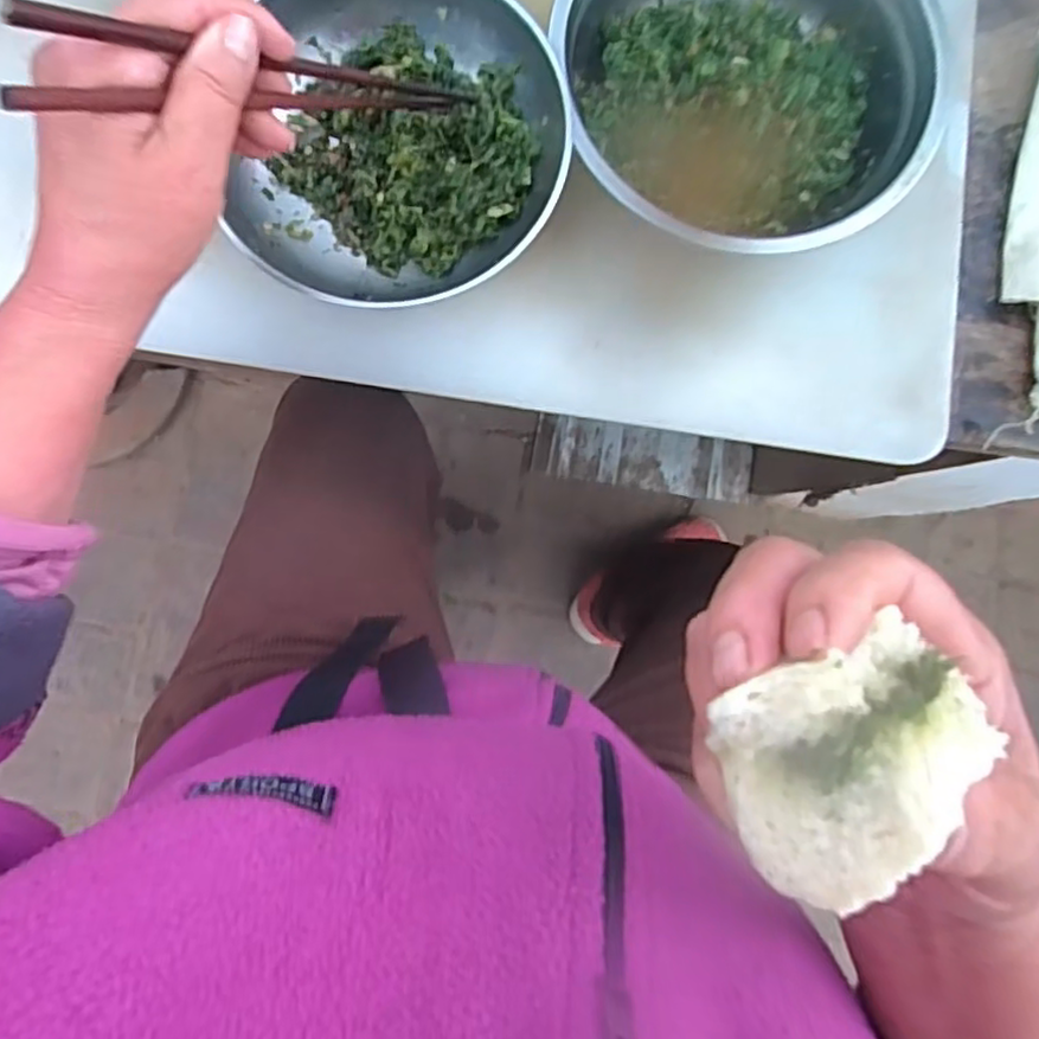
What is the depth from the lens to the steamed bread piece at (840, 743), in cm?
15.8
